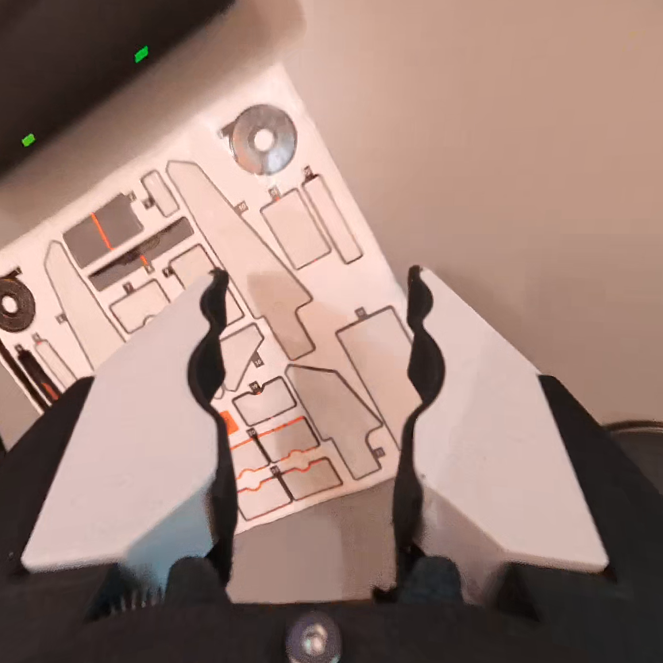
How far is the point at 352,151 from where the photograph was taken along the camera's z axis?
0.501ft

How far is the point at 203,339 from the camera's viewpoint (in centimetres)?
10.0

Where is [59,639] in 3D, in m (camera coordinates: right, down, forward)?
(-0.031, 0.035, 0.053)

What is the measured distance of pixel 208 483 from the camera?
7.0 centimetres

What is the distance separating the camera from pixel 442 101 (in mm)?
145

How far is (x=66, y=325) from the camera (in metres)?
0.184

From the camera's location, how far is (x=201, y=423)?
8.0 centimetres

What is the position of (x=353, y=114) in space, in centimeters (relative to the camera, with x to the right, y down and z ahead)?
(0.6, -7.1, 15.0)

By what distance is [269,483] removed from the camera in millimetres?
192

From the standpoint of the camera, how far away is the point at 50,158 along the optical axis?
0.545 feet

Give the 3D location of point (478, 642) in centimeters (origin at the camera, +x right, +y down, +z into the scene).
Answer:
(1.5, 3.3, 5.0)

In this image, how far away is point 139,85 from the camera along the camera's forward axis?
155 mm
